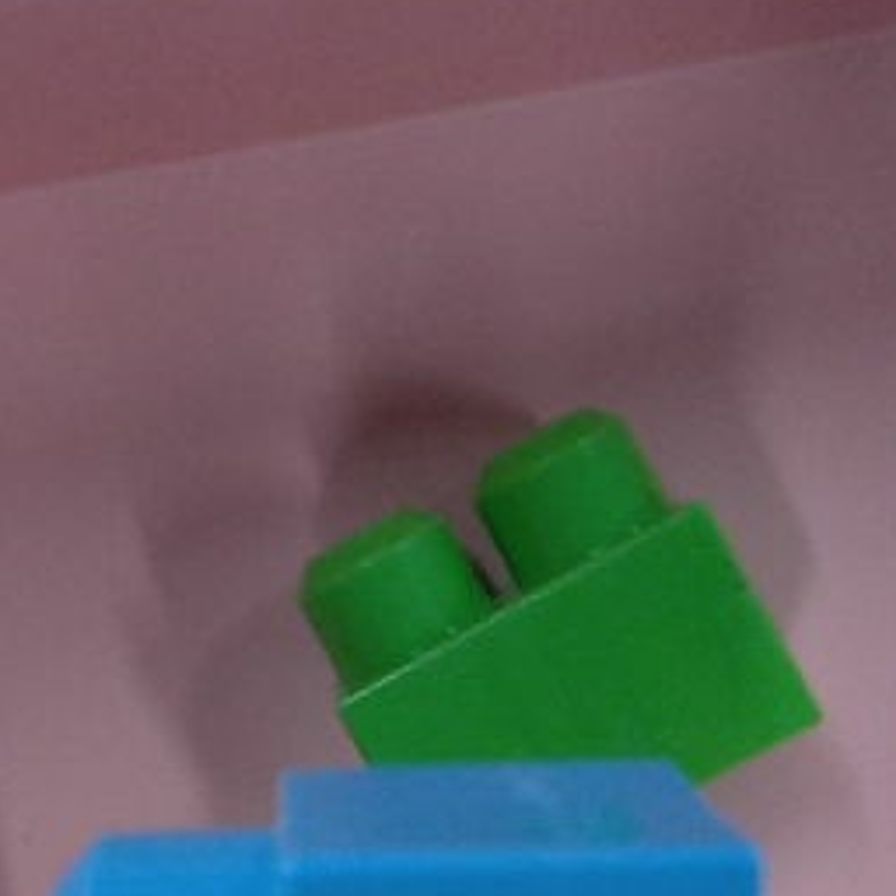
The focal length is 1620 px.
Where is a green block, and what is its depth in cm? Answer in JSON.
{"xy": [631, 645], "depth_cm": 24.2}
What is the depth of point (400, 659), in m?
0.248
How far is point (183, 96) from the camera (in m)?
0.235
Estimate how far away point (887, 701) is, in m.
0.277
